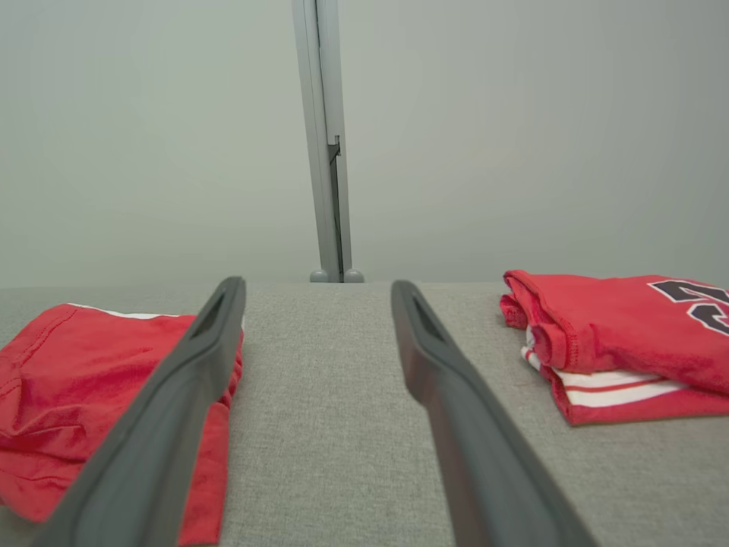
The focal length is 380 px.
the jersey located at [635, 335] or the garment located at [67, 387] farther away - The jersey.
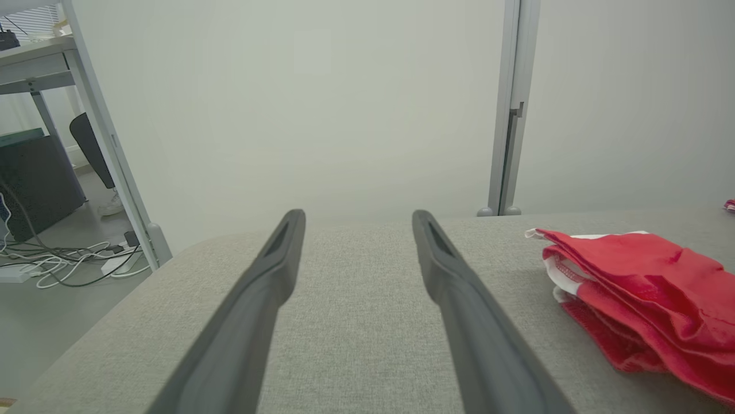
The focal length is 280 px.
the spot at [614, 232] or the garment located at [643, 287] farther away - The spot at [614, 232].
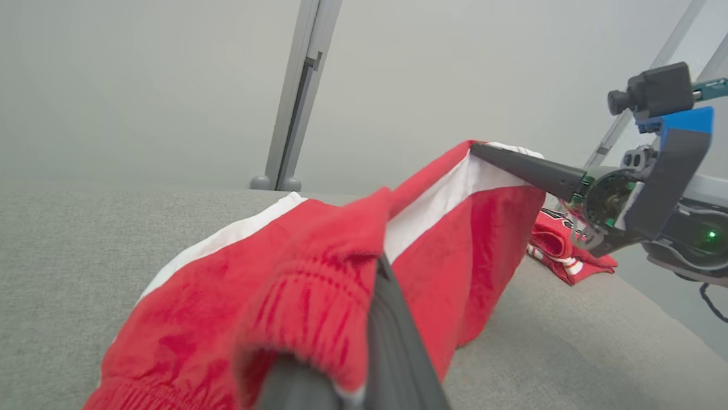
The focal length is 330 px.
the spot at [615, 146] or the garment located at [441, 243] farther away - The spot at [615, 146].
